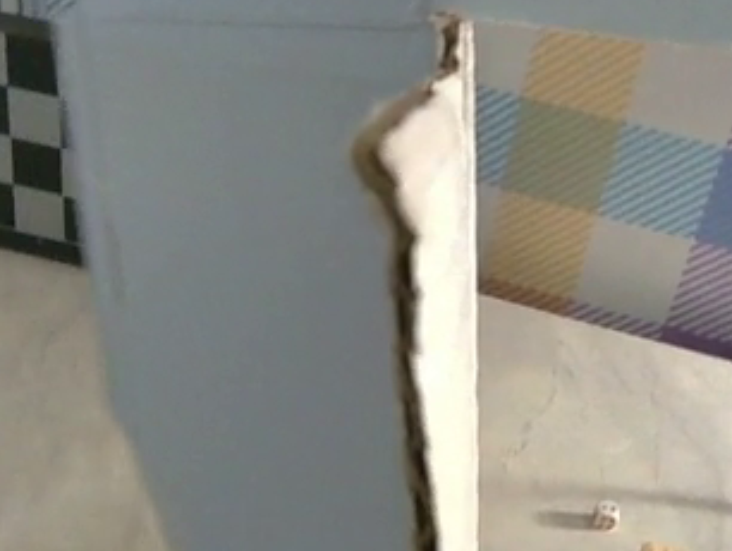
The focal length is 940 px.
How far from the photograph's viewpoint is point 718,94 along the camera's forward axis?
736mm

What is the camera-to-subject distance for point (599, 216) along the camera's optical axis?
814 millimetres

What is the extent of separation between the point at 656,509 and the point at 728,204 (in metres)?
0.293

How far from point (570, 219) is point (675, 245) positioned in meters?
0.095

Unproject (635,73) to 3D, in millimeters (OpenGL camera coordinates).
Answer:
(220, 165, -750)

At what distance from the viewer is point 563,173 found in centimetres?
80.7

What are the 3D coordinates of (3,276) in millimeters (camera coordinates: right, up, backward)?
(-275, -1, -745)

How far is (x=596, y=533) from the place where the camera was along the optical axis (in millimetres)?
586

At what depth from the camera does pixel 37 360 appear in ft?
2.177

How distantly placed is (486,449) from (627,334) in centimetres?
27.5

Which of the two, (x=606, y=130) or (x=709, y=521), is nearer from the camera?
(x=709, y=521)

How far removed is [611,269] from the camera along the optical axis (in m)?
0.833

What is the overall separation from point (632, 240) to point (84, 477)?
0.492 metres

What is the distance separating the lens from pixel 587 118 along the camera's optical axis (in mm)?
780

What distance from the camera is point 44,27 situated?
69.9 cm

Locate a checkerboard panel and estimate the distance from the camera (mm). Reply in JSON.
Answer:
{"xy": [10, 130], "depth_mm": 724}
